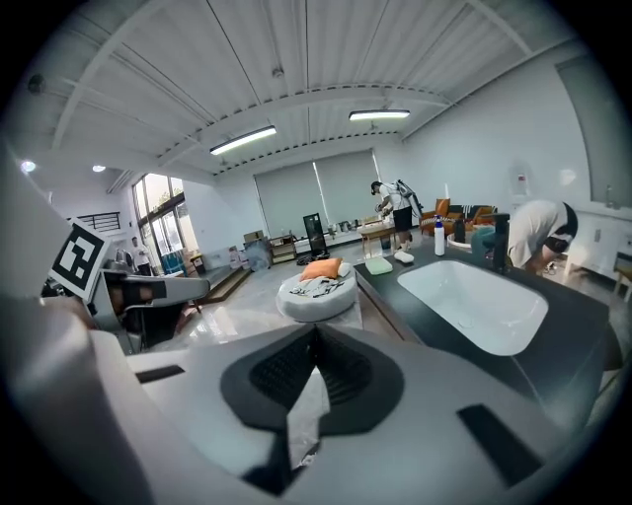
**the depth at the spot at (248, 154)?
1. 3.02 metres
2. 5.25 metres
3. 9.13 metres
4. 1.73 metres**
1

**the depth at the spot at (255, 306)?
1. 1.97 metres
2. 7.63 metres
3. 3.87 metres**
1

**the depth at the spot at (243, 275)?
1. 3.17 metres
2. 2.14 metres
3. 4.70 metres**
1

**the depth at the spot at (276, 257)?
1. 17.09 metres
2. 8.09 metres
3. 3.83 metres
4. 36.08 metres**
3

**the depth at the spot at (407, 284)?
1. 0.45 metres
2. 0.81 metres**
1

